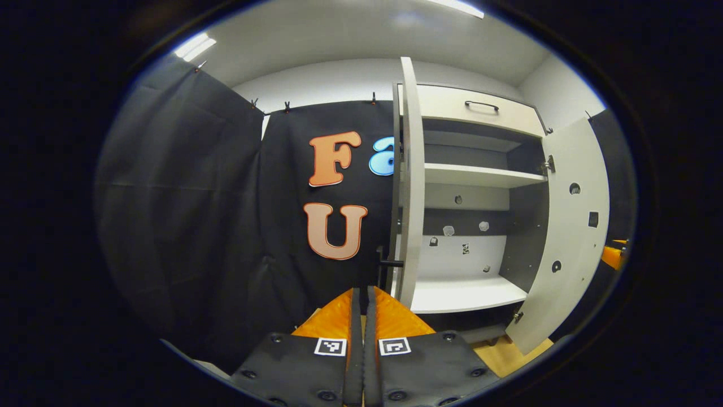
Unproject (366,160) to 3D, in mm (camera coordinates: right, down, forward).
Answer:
(19, -197, 678)

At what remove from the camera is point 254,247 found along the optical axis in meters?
0.741

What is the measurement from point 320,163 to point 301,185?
0.132 meters

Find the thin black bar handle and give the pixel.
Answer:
[383, 265]

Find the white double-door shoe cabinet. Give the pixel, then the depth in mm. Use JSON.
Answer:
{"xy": [469, 110], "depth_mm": 265}

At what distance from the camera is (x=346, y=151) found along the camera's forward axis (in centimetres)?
69.3

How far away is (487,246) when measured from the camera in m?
0.492

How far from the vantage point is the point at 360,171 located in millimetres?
685

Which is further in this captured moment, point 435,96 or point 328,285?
point 328,285

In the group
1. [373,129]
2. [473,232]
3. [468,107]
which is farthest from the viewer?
[373,129]

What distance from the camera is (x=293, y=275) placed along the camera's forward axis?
2.529 ft

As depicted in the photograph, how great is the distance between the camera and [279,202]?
74.9 cm

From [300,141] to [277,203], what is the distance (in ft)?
1.077

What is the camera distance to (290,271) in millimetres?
770

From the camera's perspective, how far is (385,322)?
84 mm

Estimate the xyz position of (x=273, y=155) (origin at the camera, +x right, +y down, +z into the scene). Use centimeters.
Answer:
(-40.1, -26.0, 72.7)

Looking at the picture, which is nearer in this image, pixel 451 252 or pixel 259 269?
pixel 451 252

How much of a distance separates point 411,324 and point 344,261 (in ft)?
2.243

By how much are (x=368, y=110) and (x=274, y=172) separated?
1.678 ft
